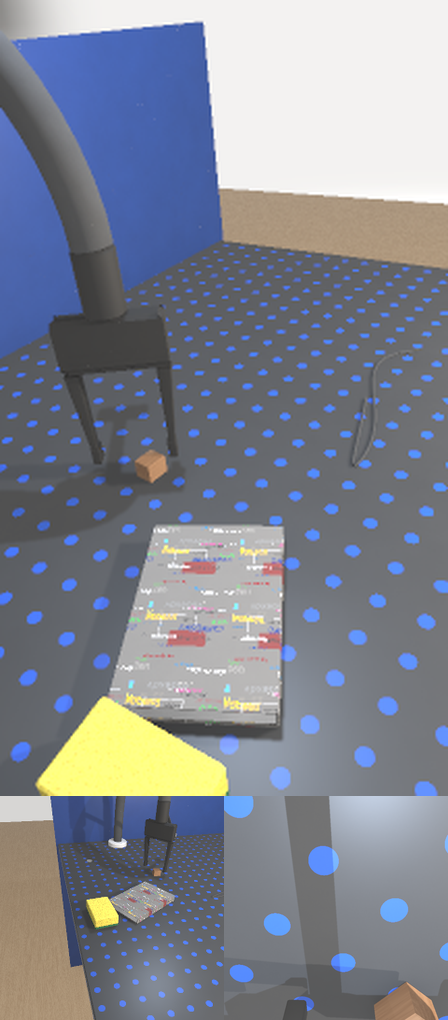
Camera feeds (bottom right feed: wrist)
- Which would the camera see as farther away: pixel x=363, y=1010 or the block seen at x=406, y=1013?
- Pixel x=363, y=1010 lies farther out.
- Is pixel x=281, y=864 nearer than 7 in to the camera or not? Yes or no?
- Yes.
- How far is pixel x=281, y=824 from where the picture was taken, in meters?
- 0.101 m from the camera.
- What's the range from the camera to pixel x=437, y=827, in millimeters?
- Approximately 100 mm.
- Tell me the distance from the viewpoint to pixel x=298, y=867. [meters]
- That's 0.110 m.
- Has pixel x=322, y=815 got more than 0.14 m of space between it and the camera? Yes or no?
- No.
